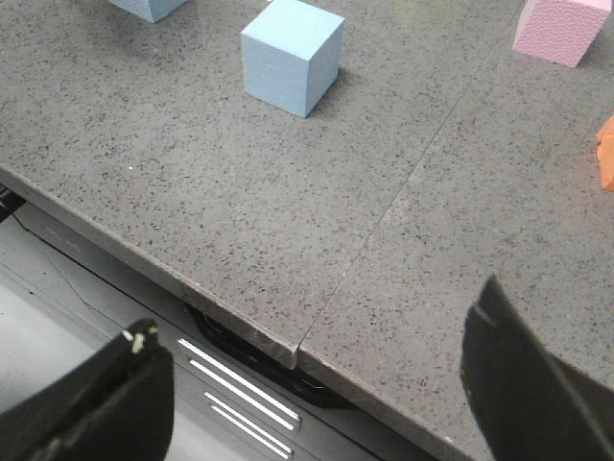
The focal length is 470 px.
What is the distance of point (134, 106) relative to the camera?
15.28 inches

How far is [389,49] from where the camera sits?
1.473 ft

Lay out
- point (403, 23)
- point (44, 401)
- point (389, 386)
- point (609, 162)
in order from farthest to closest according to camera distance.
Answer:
point (403, 23) → point (609, 162) → point (389, 386) → point (44, 401)

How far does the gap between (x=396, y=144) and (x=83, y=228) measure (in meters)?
0.24

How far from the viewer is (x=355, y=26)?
1.525 feet

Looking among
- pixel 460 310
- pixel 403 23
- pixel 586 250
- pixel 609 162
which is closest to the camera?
pixel 460 310

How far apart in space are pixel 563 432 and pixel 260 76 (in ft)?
1.14

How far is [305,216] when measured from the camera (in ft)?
1.11

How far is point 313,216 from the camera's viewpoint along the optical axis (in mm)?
338

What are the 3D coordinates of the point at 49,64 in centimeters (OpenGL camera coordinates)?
(-21.9, 13.3, -40.9)

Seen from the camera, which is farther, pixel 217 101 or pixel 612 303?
pixel 217 101

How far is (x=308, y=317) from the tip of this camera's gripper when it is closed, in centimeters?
18.1

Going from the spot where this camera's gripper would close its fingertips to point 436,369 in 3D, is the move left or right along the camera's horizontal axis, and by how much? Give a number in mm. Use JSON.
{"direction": "right", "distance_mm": 76}

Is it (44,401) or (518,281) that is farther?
(518,281)

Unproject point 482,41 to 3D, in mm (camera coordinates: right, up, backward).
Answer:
(173, 172, -463)

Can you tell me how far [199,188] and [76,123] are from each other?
0.12 m

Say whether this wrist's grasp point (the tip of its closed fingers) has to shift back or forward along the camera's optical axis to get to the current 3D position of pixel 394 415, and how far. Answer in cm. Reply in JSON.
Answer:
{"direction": "forward", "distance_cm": 15.7}

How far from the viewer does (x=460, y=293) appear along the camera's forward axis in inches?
12.25

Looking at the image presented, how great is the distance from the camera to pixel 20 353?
1.07m

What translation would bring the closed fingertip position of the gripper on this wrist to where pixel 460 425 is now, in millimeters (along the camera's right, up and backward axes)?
(84, -83, -149)

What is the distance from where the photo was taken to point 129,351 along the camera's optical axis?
0.312 feet

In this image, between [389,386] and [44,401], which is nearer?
[44,401]

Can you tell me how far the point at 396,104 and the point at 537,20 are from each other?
15.5 centimetres

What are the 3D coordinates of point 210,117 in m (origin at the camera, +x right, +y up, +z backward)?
(-0.076, 0.083, -0.386)

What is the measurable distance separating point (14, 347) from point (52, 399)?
1.21 m

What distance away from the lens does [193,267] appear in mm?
310

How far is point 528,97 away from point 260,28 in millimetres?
243
